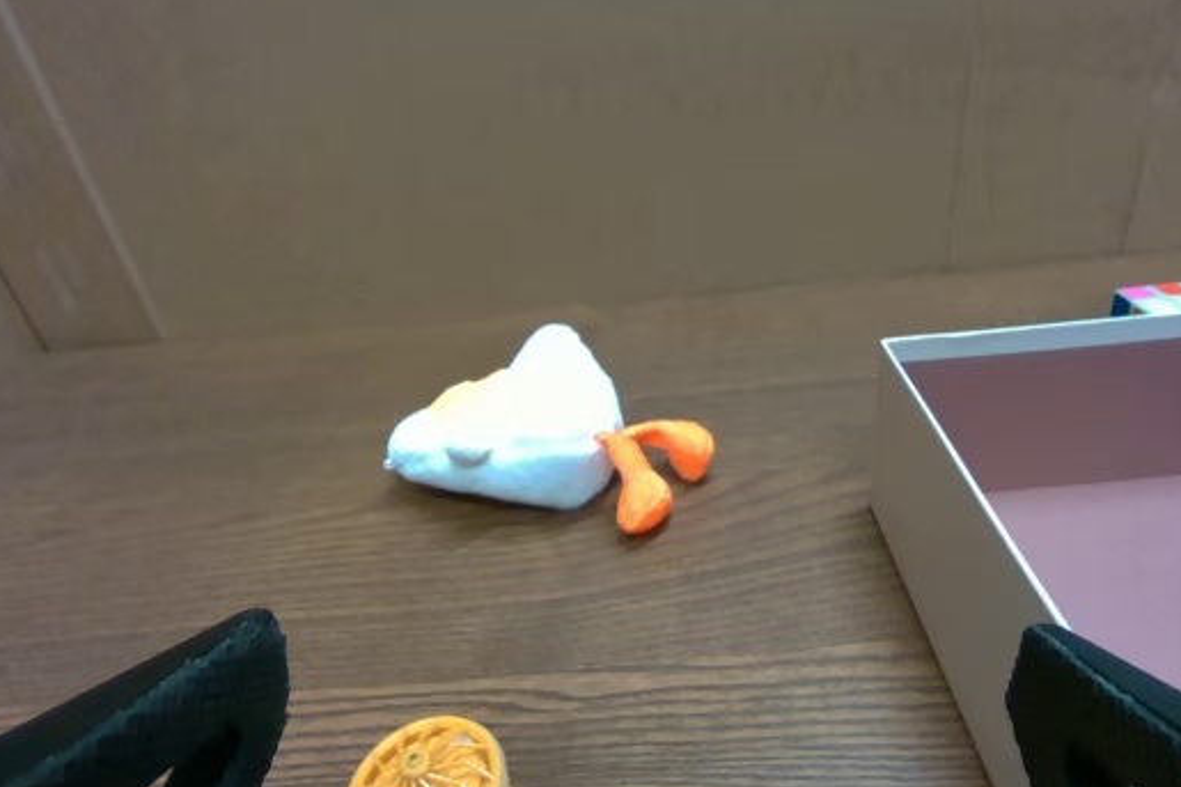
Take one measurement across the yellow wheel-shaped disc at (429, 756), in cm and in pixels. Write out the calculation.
Real size ≈ 4.7 cm
Endpoints: (365, 756), (503, 756)
Size in the image = 503 - 365 = 138 px
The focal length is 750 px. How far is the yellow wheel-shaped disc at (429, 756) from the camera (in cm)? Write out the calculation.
Depth = focal length × real size / size in the image = 750 × 4.7 / 138 = 25.5 cm
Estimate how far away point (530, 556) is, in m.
0.358
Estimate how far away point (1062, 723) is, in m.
0.084
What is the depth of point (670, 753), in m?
0.263
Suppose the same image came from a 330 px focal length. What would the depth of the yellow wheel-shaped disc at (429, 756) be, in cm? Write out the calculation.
Depth = focal length × real size / size in the image = 330 × 4.7 / 138 = 11.2 cm
